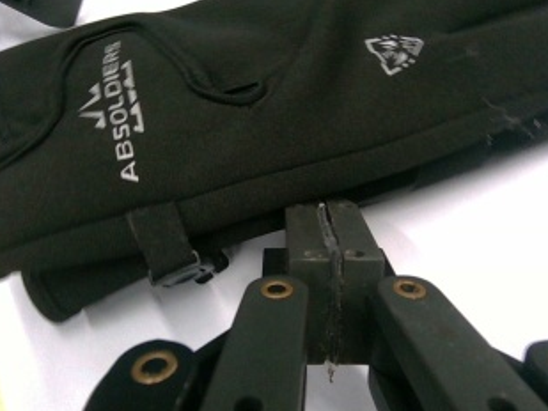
What is the distance between the camera and the point at 34,234?
A. 617 mm
B. 181 mm
C. 334 mm
D. 98 mm
D
Please compute the straight-line distance between the point at 78,167 and the point at 16,378.
A. 44 mm
B. 70 mm
B
Work out whether the point at 346,96 or the point at 343,142 is the more distant one.
A. the point at 343,142
B. the point at 346,96
B
Camera distance of the point at 78,167?
A. 119 mm
B. 79 mm
A
